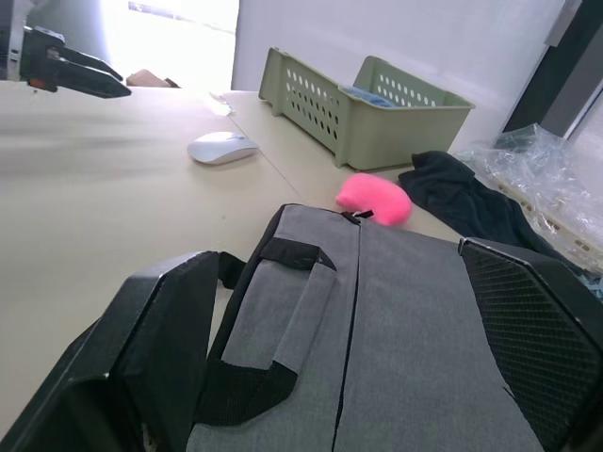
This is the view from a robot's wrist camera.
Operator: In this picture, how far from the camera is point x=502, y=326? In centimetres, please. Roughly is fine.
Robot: 8 centimetres
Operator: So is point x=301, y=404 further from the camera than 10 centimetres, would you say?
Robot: yes
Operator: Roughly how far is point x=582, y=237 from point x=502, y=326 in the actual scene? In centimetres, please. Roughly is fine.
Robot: 54 centimetres
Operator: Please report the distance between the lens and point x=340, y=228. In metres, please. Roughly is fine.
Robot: 0.39 metres
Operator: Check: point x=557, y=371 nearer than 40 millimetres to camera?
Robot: no
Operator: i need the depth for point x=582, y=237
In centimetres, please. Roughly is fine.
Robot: 50 centimetres
